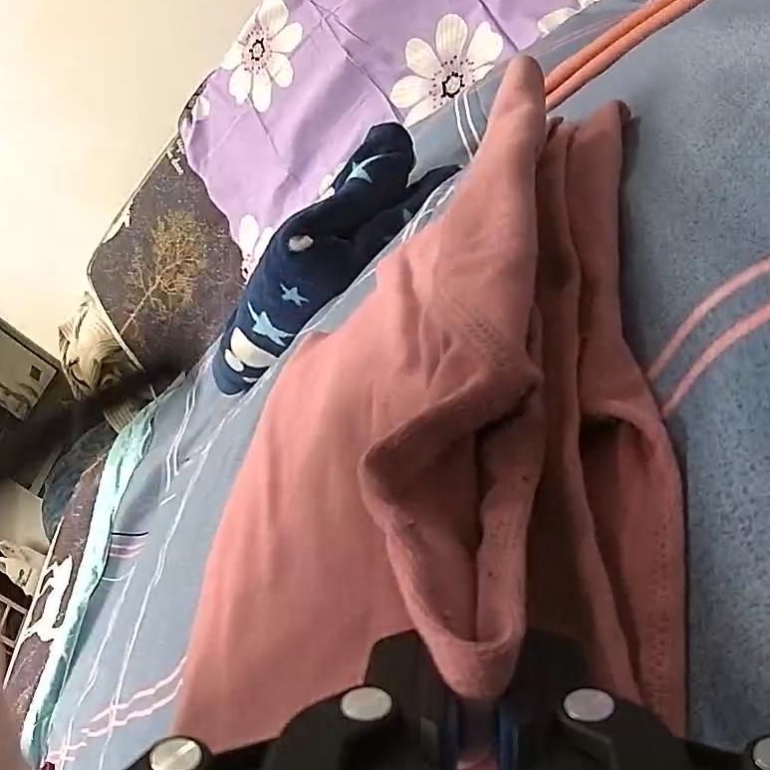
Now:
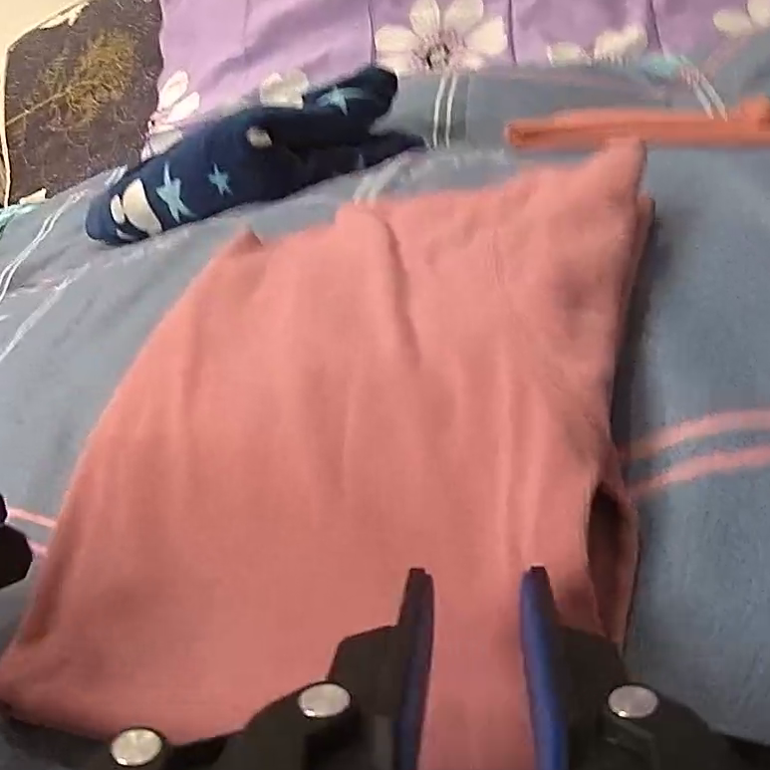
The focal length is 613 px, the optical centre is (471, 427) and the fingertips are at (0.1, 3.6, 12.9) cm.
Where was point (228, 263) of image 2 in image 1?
[292, 368]
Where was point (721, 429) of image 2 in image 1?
[734, 291]
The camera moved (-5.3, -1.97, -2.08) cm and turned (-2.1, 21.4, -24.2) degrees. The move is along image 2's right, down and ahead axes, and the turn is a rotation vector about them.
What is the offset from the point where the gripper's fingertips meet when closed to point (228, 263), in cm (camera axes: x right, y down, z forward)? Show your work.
Same point in image 1: (292, 368)
Lens distortion: too large to triangulate
Depth by eye ≈ 27.6 cm
Right of the camera ≈ -11.9 cm
Down from the camera ≈ -8.0 cm
Offset = (right, down, depth) − fingertips = (-11.9, -8.0, 27.6) − (0.1, 3.6, 12.9) = (-12.0, -11.6, 14.7) cm
Would the fingertips close on that exact spot? no
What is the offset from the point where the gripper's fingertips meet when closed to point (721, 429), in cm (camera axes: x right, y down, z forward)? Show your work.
Same point in image 1: (734, 291)
Lens distortion: large, but it mostly cancels out here
With the camera's turn undone = (734, 291) rotated by (2.1, -21.4, 24.2) degrees = (531, 346)
Disparity in x = 531 − 721 = -190 px
Pixels from centre = 531 − 471 = 60 px
Depth = (focal length × move right − pixels from centre × move ahead) ÷ disparity = (613 × (-5.3) − 60 × (-2.08)) ÷ (-190) = (-3248.9 − (-124.8)) ÷ (-190) = -3124.1 ÷ (-190) = 16.4 cm
Right of the camera ≈ 7.1 cm
Down from the camera ≈ 0.1 cm
Offset = (right, down, depth) − fingertips = (7.1, 0.1, 16.4) − (0.1, 3.6, 12.9) = (7.0, -3.5, 3.5) cm
Would the fingertips close on that exact spot? no
